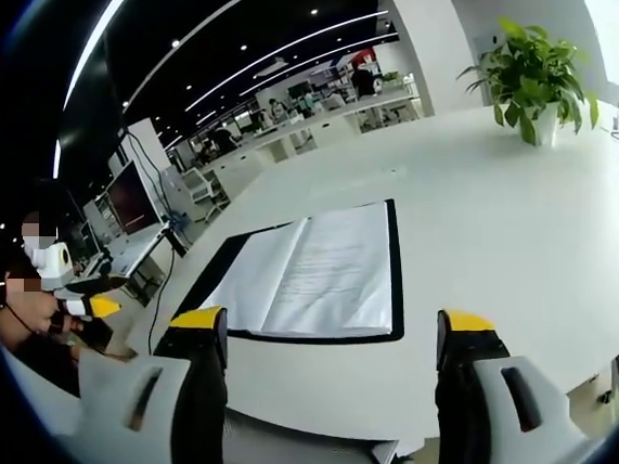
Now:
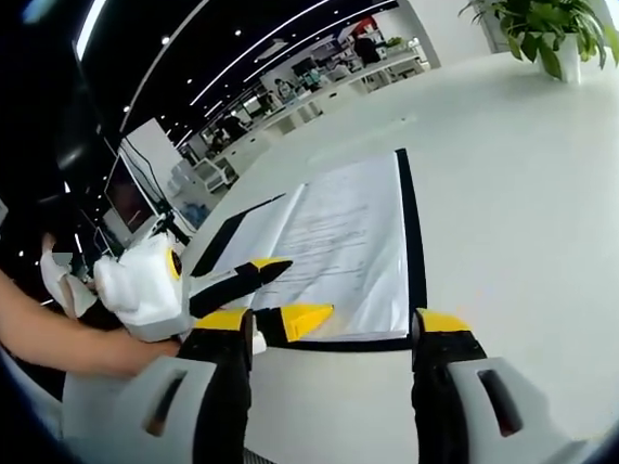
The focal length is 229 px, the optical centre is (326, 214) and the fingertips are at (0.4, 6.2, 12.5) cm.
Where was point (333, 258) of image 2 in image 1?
[335, 281]
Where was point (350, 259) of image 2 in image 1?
[349, 282]
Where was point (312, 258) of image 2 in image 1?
[318, 279]
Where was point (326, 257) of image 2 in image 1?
[330, 279]
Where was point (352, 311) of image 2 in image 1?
[350, 314]
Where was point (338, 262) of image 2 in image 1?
[340, 284]
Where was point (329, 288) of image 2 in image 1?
[333, 301]
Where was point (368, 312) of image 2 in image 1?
[363, 315]
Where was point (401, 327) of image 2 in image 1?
[387, 326]
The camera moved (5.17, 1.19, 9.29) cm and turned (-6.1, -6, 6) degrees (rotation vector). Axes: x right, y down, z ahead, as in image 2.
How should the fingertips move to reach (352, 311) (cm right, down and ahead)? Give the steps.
Match in image 1: (350, 314)
Lens distortion: too large to triangulate
Depth: about 17.7 cm
Right of the camera: about 2.1 cm
Down from the camera: about 8.1 cm
Offset = (right, down, depth) - fingertips = (2.1, 8.1, 17.7) - (0.4, 6.2, 12.5) = (1.7, 1.9, 5.2) cm
Between the fingers? no
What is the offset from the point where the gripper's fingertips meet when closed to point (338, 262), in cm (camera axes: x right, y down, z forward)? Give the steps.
Match in image 1: (340, 284)
Lens distortion: small
With the camera's turn undone = (340, 284) rotated by (6.1, 6, -6) degrees = (370, 256)
Disparity in x = 370 - 338 = 32 px
Pixels from centre = 370 - 326 = 44 px
Depth = (focal length * move right - pixels from centre * move ahead) / disparity = (229 * 5.17 - 44 * 9.29) / 32 = (1183.93 - 408.76) / 32 = 775.17 / 32 = 24.2 cm
Right of the camera: about 1.3 cm
Down from the camera: about 5.2 cm
Offset = (right, down, depth) - fingertips = (1.3, 5.2, 24.2) - (0.4, 6.2, 12.5) = (0.9, -1.0, 11.7) cm
Between the fingers? no
